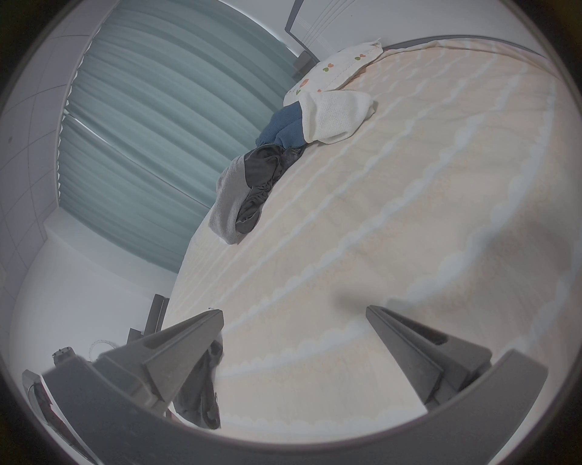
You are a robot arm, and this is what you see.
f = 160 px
(1) How far does the camera sit from the spot at column 198, row 216, in inches? Just the number.
Solution: 69.0
(2) how far away is the spot at column 210, row 128 from the camera in this shot
Measure in inches. Just the number.
Solution: 46.1
(3) Estimate depth: the spot at column 289, row 313. Measure in inches. Just the number.
Solution: 6.5
(4) Along the camera's optical axis, how much farther is the spot at column 161, row 146 than the spot at column 426, row 264, in inches? Just the number.
Solution: 41.5
